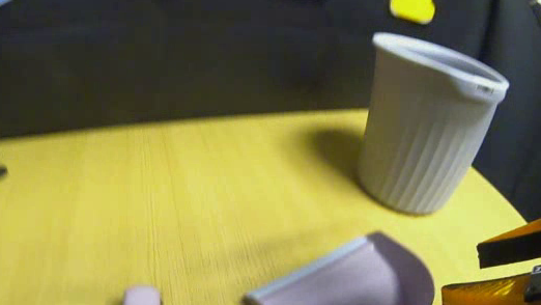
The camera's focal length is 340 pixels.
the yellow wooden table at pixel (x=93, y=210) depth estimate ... 0.430 metres
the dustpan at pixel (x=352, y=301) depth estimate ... 0.349 metres
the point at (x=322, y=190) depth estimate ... 0.559 metres
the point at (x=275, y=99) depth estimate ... 0.745 metres
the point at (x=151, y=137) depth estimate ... 0.647 metres
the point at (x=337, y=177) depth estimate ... 0.597 metres
